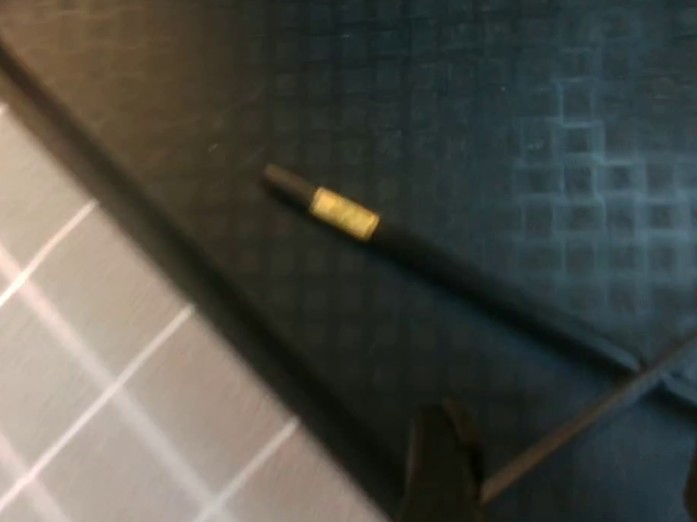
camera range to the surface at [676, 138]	8in
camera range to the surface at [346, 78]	8in
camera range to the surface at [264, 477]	8in
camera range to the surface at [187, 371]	9in
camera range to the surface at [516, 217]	8in
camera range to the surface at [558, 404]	8in
